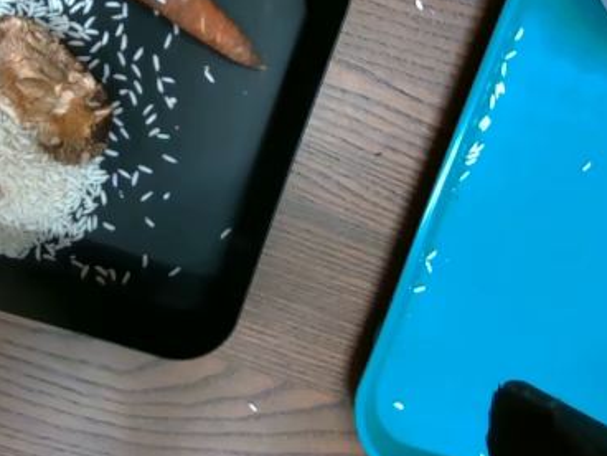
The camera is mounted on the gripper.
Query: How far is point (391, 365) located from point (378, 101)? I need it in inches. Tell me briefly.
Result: The distance from point (391, 365) to point (378, 101) is 5.4 inches.
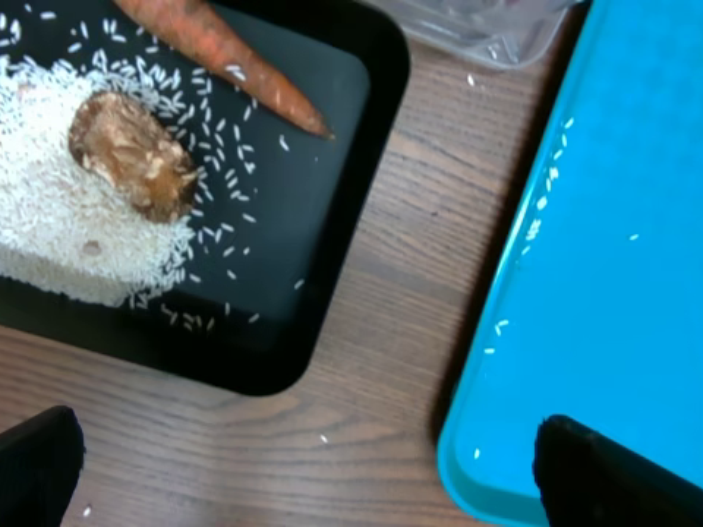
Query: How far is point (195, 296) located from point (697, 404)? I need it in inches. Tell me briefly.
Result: The distance from point (195, 296) to point (697, 404) is 12.4 inches.
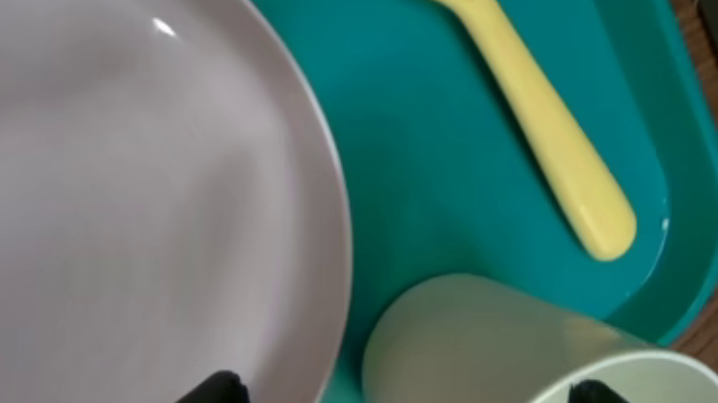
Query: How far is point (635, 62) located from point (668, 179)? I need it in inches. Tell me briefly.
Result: The distance from point (635, 62) to point (668, 179) is 1.8 inches.
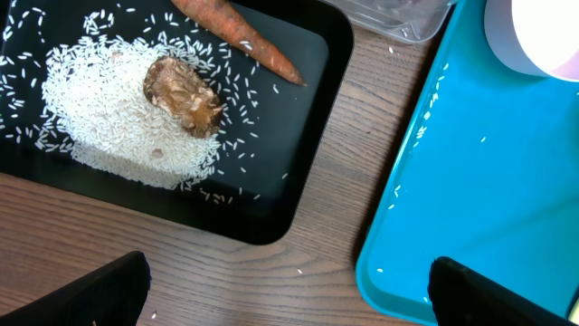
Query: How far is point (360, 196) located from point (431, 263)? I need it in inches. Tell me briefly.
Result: The distance from point (360, 196) to point (431, 263) is 4.0 inches.
